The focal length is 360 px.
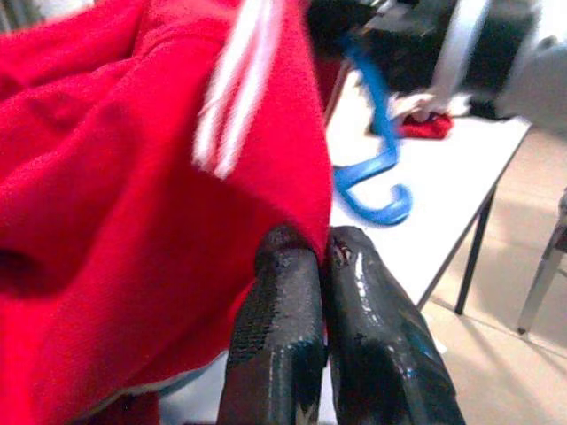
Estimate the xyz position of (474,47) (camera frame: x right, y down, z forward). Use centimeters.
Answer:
(9.4, -8.4, 17.4)

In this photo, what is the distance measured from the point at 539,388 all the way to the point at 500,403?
11.7 centimetres

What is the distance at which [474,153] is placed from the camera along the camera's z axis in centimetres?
51.2

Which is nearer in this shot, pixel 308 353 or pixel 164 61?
pixel 308 353

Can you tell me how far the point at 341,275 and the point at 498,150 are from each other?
1.800 ft

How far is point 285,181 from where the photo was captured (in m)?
0.071

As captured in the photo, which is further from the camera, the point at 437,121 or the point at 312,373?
the point at 437,121

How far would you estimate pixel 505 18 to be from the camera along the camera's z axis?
0.167 metres

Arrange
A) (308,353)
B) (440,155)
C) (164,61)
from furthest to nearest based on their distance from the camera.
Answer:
(440,155) > (164,61) > (308,353)

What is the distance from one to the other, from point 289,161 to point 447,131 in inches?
23.16

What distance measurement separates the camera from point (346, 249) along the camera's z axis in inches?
2.91

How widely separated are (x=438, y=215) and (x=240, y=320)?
13.86 inches

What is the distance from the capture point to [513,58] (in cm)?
17.3

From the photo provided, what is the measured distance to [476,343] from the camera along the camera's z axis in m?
0.979

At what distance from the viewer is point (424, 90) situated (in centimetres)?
19.3

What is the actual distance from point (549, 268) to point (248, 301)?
44.15 inches

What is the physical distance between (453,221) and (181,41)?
0.338 metres

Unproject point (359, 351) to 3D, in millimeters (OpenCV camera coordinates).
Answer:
(12, 22, 58)

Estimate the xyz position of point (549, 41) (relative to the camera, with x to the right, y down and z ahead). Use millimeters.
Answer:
(125, -83, 167)

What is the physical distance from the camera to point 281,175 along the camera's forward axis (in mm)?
70

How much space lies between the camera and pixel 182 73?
0.296 feet

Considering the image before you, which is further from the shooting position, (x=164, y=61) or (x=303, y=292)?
(x=164, y=61)

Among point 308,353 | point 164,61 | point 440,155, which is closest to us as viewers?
point 308,353
